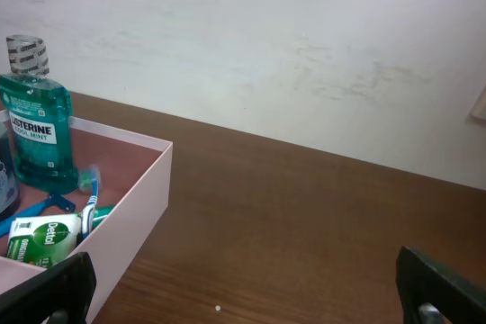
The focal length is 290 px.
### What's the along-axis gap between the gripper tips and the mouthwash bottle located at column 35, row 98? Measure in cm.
21.7

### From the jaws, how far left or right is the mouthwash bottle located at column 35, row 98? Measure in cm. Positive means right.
-20.1

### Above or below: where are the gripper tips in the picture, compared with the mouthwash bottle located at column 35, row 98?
below

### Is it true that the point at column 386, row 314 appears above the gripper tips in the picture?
no

